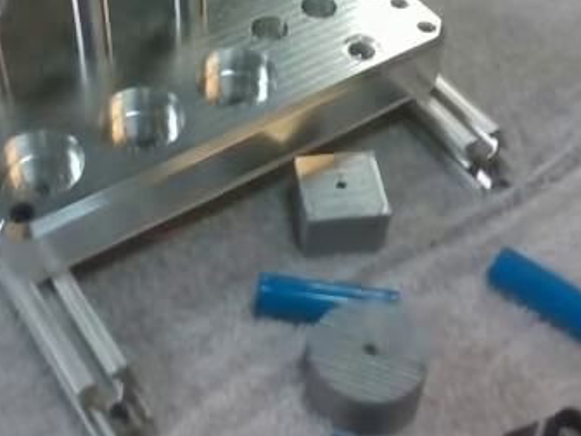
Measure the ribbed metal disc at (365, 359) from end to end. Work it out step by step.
Physical size ≈ 5.4 cm
Edges: (365, 303), (365, 435)
Size in the image = 435 − 303 = 132 px
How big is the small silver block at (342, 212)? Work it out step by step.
Physical size ≈ 4.7 cm
Edges: (338, 155), (345, 253)
Size in the image = √((345 − 338)² + (253 − 155)²) = 98 px
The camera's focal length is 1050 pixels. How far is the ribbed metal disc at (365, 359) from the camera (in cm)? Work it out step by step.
Distance from the camera = focal length × physical size / size in the image = 1050 × 5.4 / 132 = 43.0 cm
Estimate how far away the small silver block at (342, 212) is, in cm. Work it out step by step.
Distance from the camera = focal length × physical size / size in the image = 1050 × 4.7 / 98 = 50.4 cm
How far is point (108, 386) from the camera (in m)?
0.44
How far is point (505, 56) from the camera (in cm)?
60.4
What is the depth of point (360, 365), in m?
0.44
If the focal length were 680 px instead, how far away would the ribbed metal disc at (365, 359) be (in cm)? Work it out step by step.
Distance from the camera = focal length × physical size / size in the image = 680 × 5.4 / 132 = 27.8 cm
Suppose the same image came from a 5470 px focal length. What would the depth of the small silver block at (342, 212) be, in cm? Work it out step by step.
Distance from the camera = focal length × physical size / size in the image = 5470 × 4.7 / 98 = 262.3 cm
